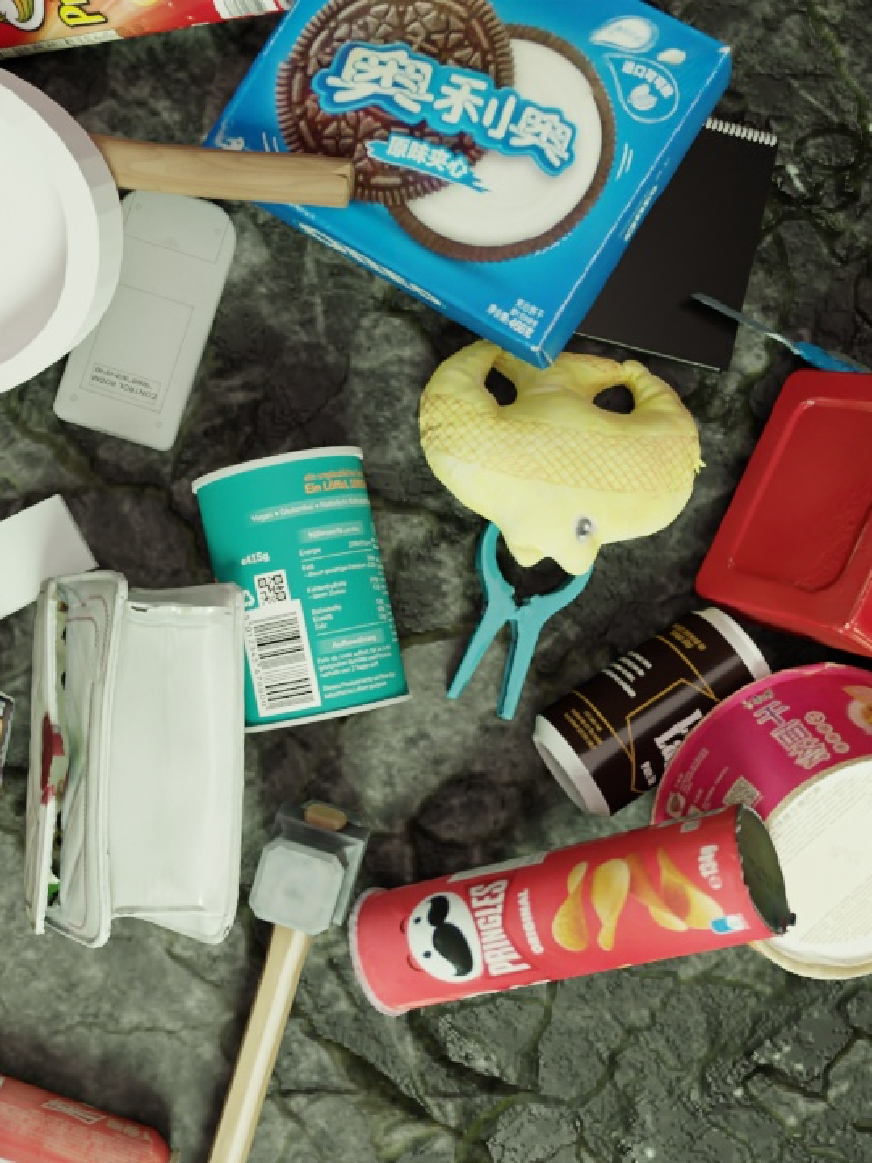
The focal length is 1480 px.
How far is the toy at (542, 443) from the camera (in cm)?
86.3
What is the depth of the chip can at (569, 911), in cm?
79.3
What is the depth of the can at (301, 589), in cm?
84.4
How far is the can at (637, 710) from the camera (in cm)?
86.0
